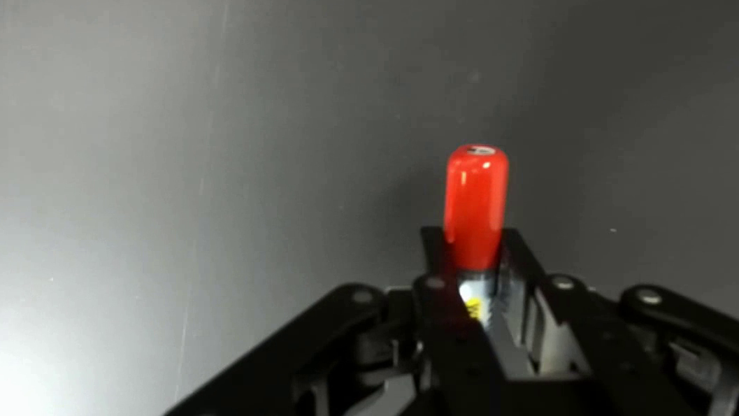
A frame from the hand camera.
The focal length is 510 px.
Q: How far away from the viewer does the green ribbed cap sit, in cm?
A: No green ribbed cap visible.
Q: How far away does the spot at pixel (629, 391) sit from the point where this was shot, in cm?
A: 8.2 centimetres.
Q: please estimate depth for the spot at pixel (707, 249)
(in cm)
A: 22.4 centimetres.
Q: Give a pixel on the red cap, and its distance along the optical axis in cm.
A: (475, 208), 15.7 centimetres
